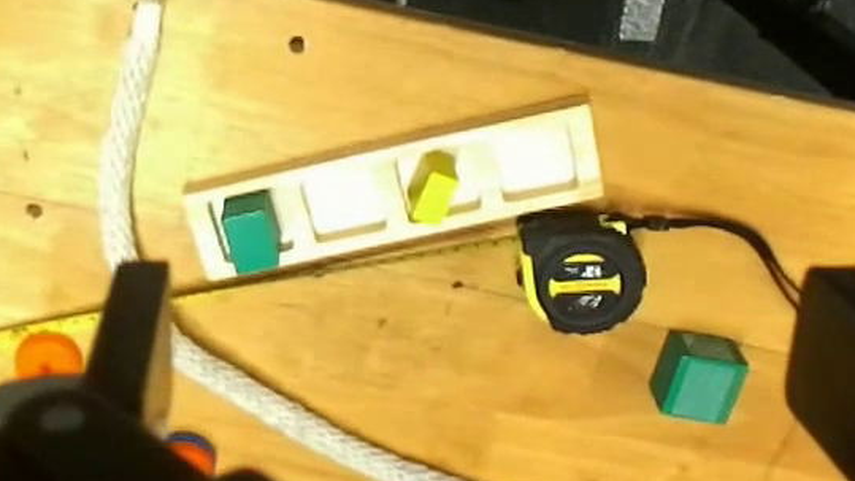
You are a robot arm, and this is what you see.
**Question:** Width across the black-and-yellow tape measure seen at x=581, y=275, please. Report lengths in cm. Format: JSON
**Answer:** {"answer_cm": 6.2}

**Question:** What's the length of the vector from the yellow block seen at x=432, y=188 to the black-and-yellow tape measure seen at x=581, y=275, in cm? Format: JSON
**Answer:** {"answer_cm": 8.8}

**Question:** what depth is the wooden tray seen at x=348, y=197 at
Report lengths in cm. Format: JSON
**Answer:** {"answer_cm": 61.5}

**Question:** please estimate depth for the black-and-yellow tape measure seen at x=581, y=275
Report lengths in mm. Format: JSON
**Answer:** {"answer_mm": 592}

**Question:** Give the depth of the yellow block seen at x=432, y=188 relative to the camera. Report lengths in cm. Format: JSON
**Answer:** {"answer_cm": 59.5}

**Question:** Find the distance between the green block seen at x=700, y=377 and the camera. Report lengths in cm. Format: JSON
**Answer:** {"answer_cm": 62.0}

